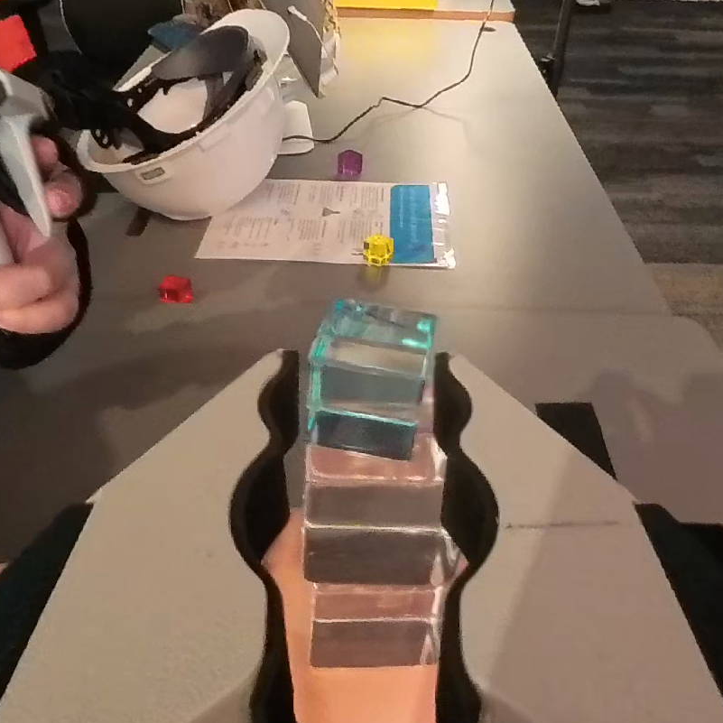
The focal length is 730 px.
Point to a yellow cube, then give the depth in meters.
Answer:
(377, 248), 0.812 meters

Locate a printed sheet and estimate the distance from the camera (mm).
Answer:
[318,219], 911 mm

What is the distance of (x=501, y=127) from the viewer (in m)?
1.190

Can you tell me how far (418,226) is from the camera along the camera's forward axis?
2.960 ft

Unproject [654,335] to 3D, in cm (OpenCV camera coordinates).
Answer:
(28.3, -2.1, 70.0)

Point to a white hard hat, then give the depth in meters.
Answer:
(197, 140), 0.780 meters

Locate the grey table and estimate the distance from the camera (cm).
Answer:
(581,215), 93.5 cm

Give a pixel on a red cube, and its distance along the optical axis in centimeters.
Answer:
(173,289), 74.0 centimeters

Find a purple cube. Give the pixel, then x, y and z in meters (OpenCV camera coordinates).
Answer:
[350,163], at (-0.012, -0.260, 1.008)

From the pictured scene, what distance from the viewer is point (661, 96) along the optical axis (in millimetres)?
3486

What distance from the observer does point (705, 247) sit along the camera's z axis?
2.306m

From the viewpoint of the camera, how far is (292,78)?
4.448ft

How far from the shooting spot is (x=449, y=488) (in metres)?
0.105

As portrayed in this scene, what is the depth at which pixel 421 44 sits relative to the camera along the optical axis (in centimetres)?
154.0

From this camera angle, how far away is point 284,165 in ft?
3.414

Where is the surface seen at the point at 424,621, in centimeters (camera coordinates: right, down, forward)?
(1.5, 6.0, 16.1)
